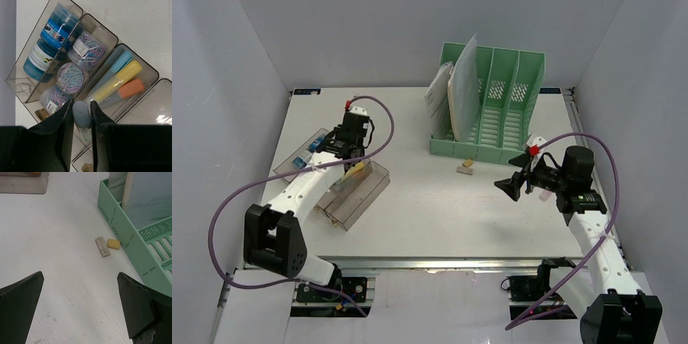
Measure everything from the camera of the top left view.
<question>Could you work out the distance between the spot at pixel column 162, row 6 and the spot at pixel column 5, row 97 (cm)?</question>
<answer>44.4 cm or so.</answer>
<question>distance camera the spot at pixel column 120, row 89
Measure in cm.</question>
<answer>25.8 cm, roughly.</answer>
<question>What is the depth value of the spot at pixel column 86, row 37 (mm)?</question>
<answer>240 mm from the camera.</answer>
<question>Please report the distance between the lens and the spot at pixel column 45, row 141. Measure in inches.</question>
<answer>1.7 in or so.</answer>
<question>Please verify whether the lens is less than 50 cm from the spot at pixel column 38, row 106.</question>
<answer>Yes</answer>
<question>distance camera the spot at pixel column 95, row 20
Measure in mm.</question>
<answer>The depth is 267 mm.</answer>
